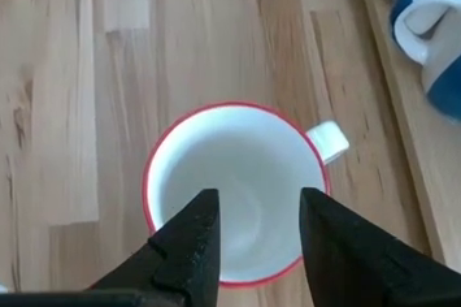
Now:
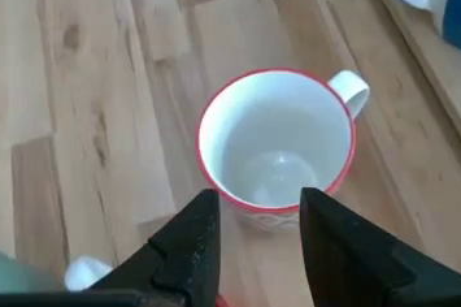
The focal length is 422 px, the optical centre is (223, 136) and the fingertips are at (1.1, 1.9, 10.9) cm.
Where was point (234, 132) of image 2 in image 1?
[190, 153]
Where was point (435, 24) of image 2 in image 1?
[424, 80]
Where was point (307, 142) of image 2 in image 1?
[264, 182]
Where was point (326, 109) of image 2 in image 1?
[298, 160]
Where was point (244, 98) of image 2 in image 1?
[215, 124]
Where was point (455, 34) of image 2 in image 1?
[440, 96]
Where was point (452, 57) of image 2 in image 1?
[429, 117]
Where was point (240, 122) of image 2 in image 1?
[201, 145]
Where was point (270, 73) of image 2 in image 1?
[247, 107]
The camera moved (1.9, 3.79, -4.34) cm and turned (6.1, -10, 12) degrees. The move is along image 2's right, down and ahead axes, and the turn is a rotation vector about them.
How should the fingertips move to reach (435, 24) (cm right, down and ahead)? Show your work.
Match in image 1: (424, 80)
Lens distortion: small
Corrected for the turn = (424, 80) rotated by (-6.1, 10, -12) degrees = (506, 69)
Shift in x = 506 - 435 = 71 px
Pixels from centre = 506 - 223 = 283 px
Depth = (focal length * move right - pixels from centre * move ahead) / shift = (422 * 1.9 - 283 * (-4.34)) / 71 = (801.8 - (-1228.22)) / 71 = 2030.02 / 71 = 28.6 cm
Right of the camera: about 14.5 cm
Down from the camera: about -7.7 cm
Offset = (right, down, depth) - fingertips = (14.5, -7.7, 28.6) - (1.1, 1.9, 10.9) = (13.4, -9.6, 17.7) cm
Between the fingers? no
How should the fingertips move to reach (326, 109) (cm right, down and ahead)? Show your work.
Match in image 1: (298, 160)
Lens distortion: small
Corrected for the turn = (298, 160) rotated by (-6.1, 10, -12) degrees = (386, 182)
Shift in y = 182 - 109 = 73 px
Pixels from centre = 182 - 136 = 46 px
Depth = (focal length * move down - pixels from centre * move ahead) / shift = (422 * 3.79 - 46 * (-4.34)) / 73 = (1599.38 - (-199.64)) / 73 = 1799.02 / 73 = 24.6 cm
Right of the camera = (x - centre x) * depth / focal length = (326 - 223) * 24.6 / 422 = 6.0 cm
Down from the camera = (y - centre y) * depth / focal length = (109 - 136) * 24.6 / 422 = -1.6 cm
Offset = (right, down, depth) - fingertips = (6.0, -1.6, 24.6) - (1.1, 1.9, 10.9) = (4.9, -3.5, 13.7) cm
Between the fingers? no
